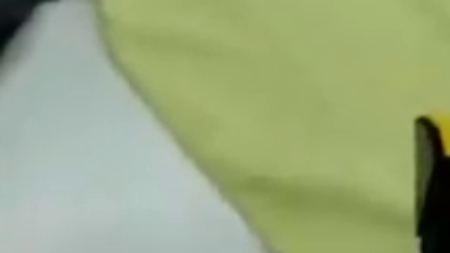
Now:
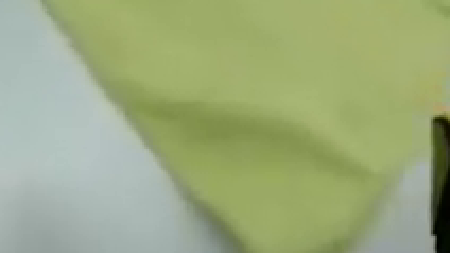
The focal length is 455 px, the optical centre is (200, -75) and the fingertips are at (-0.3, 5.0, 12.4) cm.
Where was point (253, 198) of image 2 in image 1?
out of view
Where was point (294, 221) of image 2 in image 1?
out of view
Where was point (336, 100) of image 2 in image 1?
[396, 164]
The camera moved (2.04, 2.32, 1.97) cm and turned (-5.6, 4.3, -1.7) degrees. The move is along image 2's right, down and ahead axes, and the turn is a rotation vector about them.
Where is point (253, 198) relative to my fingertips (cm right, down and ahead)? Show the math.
In image 1: out of view, so can't triangulate
Estimated depth ~ 14.7 cm
Right of the camera ~ 2.0 cm
Down from the camera ~ 10.2 cm
Offset = (right, down, depth) - fingertips = (2.0, 10.2, 14.7) - (-0.3, 5.0, 12.4) = (2.3, 5.2, 2.3) cm
If I closed now, would that point be between the fingertips? no
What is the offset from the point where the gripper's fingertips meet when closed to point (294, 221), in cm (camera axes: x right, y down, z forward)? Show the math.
In image 1: out of view, so can't triangulate
Estimated depth ~ 14.1 cm
Right of the camera ~ 3.5 cm
Down from the camera ~ 11.0 cm
Offset = (right, down, depth) - fingertips = (3.5, 11.0, 14.1) - (-0.3, 5.0, 12.4) = (3.8, 6.0, 1.7) cm
If I closed now, would that point be between the fingertips? no
